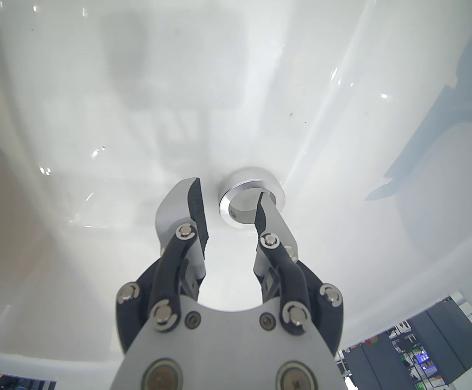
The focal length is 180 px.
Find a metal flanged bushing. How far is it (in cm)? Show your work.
Location: (240, 191)
Edges: (220, 214), (276, 180)
Size in the image = sqrt((276 - 220)^2 + (214 - 180)^2) = 66 px
True size ≈ 4.8 cm
Depth = focal length * true size / size in the image = 180 * 4.8 / 66 = 13.1 cm
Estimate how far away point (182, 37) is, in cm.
8.0
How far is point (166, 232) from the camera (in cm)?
9.6
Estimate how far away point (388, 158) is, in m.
0.139
